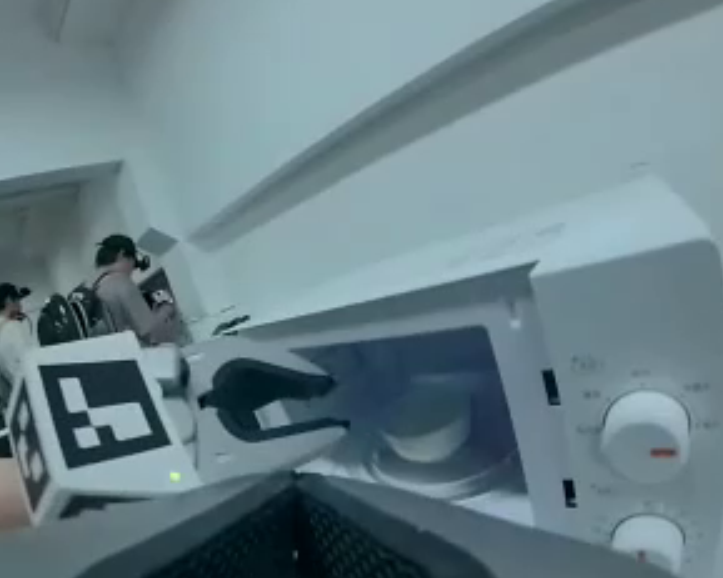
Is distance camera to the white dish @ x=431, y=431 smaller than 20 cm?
no

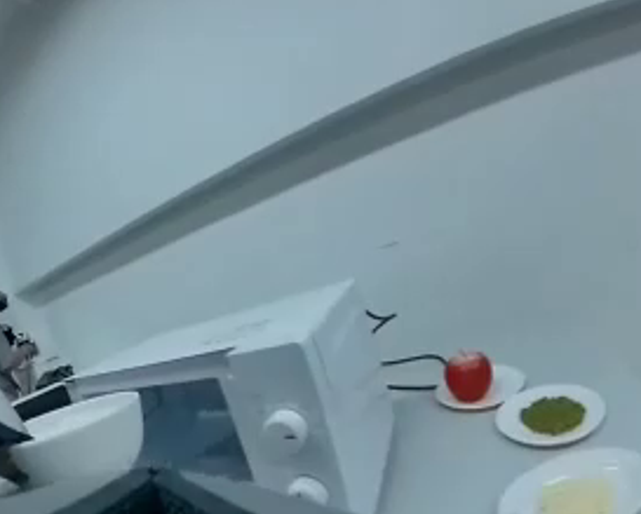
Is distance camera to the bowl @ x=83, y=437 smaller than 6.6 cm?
no

